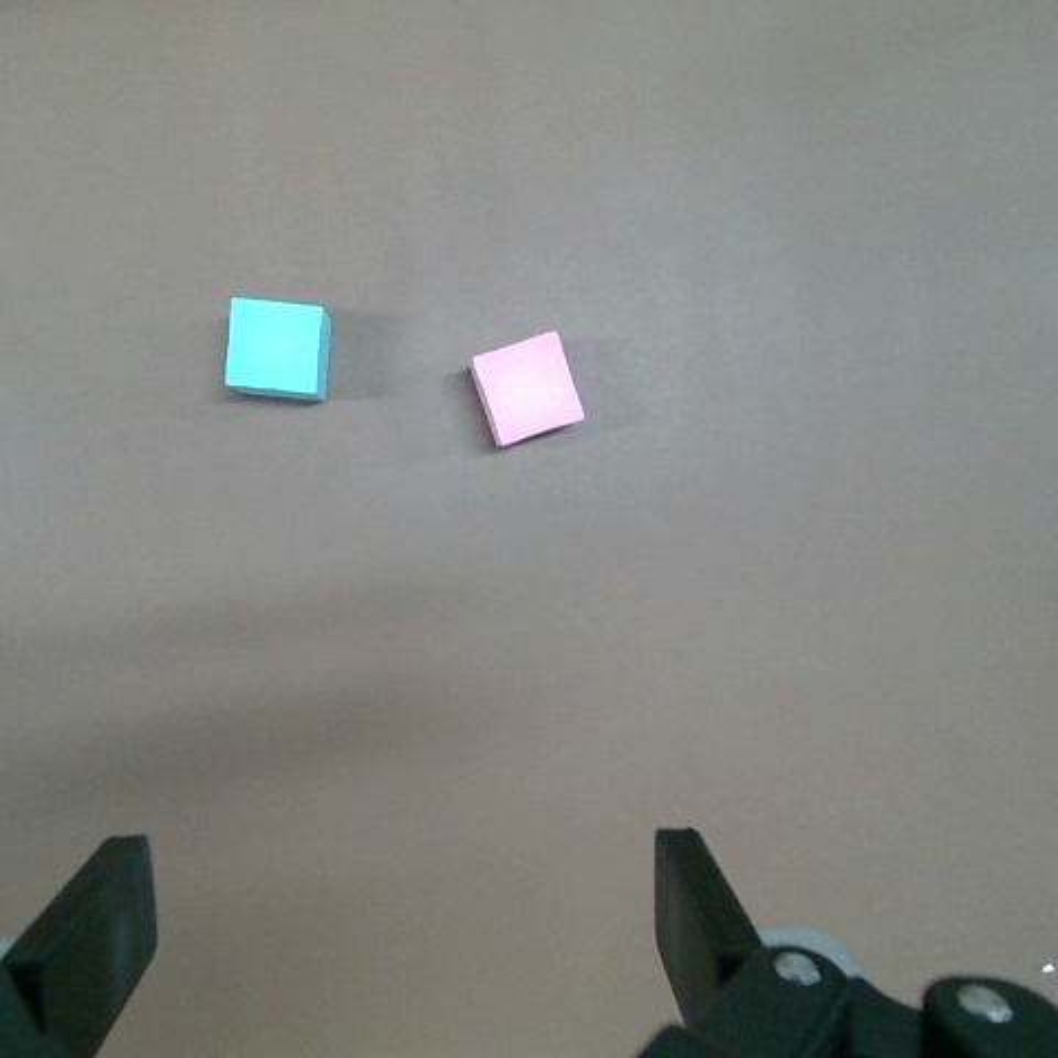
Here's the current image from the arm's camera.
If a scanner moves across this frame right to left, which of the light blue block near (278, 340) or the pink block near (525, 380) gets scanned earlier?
the pink block

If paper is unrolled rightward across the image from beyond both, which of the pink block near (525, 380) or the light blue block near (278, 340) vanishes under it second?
the pink block

